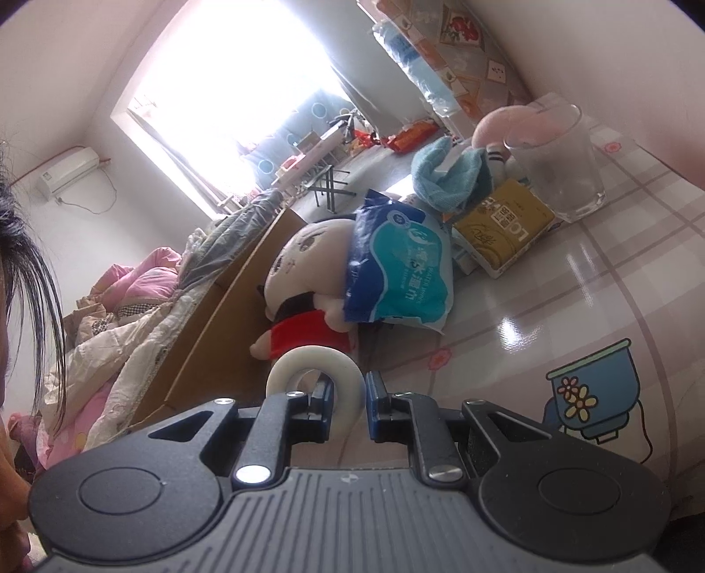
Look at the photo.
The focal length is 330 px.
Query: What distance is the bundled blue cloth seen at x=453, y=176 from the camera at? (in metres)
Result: 0.271 metres
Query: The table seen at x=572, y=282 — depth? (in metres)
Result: 0.180 metres
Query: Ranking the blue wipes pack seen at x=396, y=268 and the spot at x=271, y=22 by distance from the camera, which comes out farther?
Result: the spot at x=271, y=22
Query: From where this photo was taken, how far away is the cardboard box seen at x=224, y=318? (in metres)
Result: 0.334 metres
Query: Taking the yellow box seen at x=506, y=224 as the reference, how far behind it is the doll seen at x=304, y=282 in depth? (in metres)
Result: 0.060 metres
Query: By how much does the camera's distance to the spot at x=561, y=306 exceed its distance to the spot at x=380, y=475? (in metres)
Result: 0.114 metres
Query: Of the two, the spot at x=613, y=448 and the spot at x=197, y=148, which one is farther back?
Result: the spot at x=197, y=148
